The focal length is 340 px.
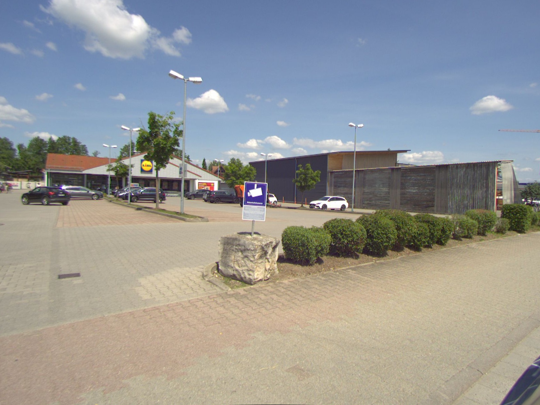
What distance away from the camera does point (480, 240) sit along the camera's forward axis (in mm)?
10954

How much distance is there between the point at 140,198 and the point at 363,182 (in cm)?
2680

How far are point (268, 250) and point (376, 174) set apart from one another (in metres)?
35.8

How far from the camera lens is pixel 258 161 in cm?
6529

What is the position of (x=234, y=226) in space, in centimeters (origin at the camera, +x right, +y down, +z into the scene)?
(-133, 86, 1247)

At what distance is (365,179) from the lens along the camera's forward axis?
139 feet

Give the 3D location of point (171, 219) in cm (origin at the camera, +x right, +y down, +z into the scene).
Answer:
(-417, 70, 1425)

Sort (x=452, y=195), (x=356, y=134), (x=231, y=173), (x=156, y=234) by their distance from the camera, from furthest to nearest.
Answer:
(x=231, y=173)
(x=452, y=195)
(x=356, y=134)
(x=156, y=234)

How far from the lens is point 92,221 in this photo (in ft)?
43.9

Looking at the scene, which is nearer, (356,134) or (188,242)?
(188,242)

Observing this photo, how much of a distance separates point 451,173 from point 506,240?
24.3m

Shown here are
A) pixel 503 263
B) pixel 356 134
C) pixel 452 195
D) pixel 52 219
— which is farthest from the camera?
pixel 452 195

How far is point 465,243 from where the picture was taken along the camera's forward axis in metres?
10.2

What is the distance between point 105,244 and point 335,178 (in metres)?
41.3

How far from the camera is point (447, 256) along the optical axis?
791 cm

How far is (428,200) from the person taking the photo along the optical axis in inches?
1382

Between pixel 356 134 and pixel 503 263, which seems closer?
pixel 503 263

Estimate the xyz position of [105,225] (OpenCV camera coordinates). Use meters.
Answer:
(-5.68, 0.77, 11.64)

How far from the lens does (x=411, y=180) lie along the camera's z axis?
3673 centimetres

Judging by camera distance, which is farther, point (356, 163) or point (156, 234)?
point (356, 163)

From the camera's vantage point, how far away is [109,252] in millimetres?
7260

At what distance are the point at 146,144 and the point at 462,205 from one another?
28.9 m

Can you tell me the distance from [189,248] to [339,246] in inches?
134
